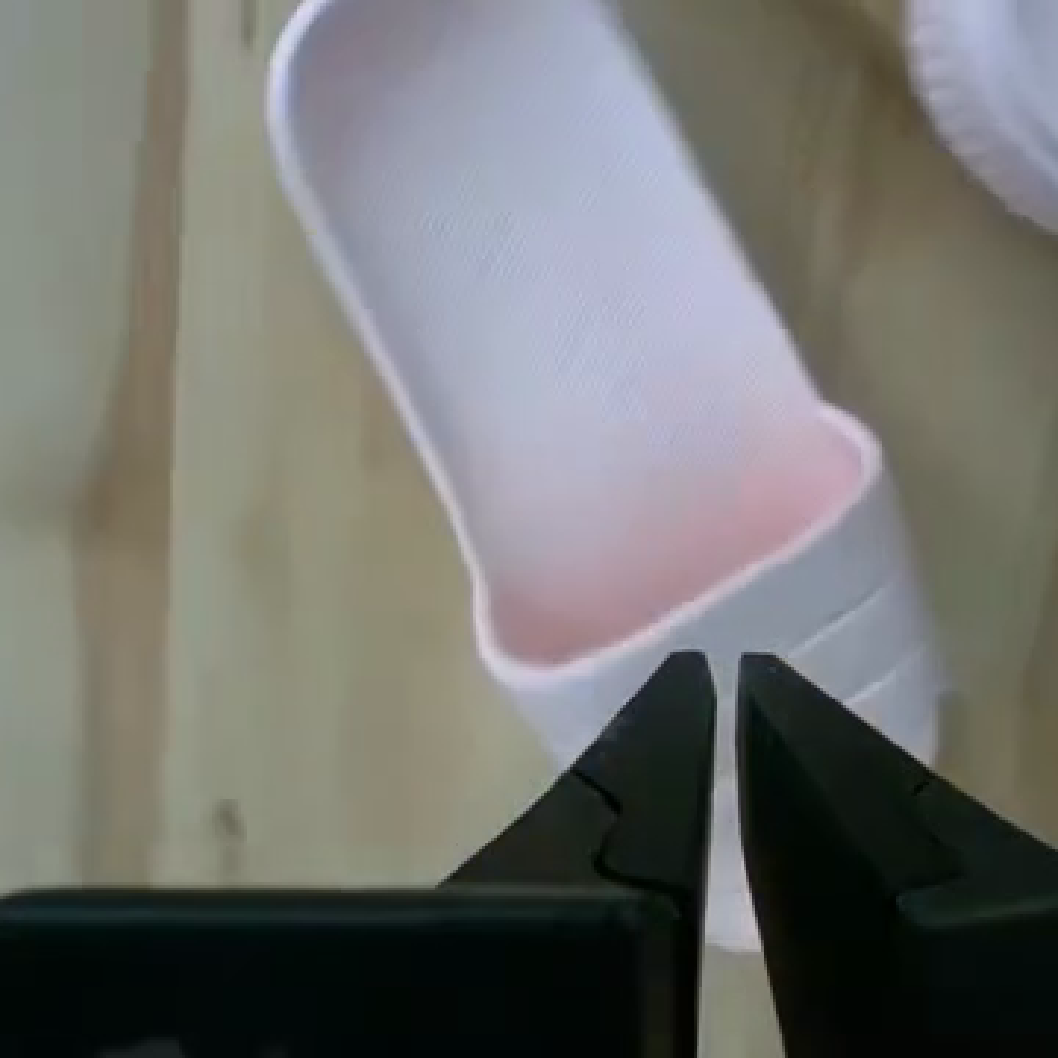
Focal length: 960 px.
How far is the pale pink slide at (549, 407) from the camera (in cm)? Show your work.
True size ≈ 9.1 cm
Opposite edges: (424, 461), (773, 314)
Size in the image = √((773 - 424)² + (461 - 314)²) = 379 px
Depth = focal length × true size / size in the image = 960 × 9.1 / 379 = 23.1 cm
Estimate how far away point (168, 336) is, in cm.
22.3
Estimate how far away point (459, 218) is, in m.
0.213
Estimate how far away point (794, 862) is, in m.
0.077
